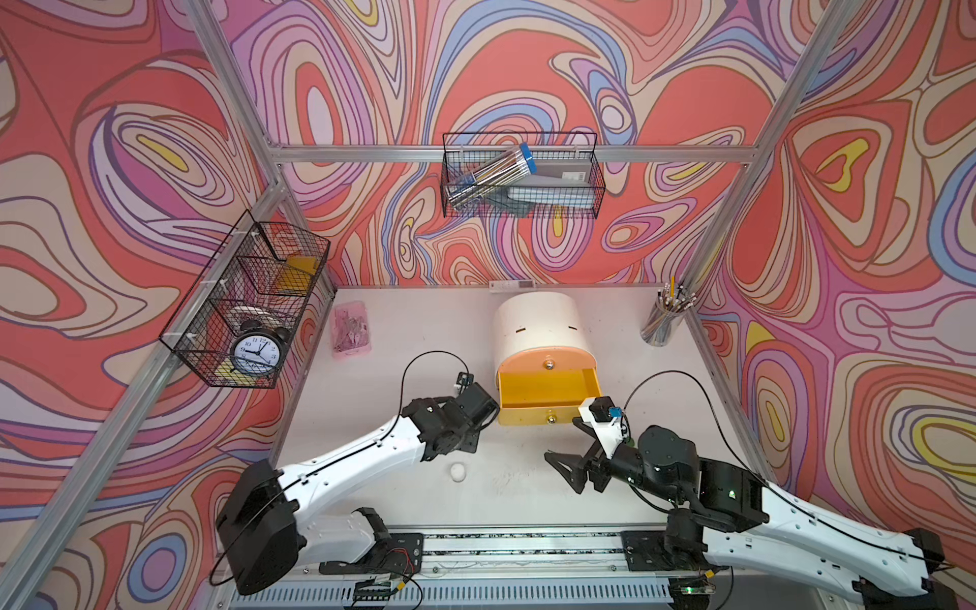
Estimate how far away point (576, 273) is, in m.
1.24
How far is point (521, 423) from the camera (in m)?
0.81
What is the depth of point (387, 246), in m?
1.15
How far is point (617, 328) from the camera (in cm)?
111.3
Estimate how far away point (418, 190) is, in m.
1.01
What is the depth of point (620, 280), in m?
1.26
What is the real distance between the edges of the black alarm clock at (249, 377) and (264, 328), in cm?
9.1
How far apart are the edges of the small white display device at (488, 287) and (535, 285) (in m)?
0.16
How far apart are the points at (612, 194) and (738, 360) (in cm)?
57.2
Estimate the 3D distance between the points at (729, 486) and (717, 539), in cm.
18.9
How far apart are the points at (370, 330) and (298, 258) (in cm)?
29.6
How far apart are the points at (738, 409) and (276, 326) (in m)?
1.15
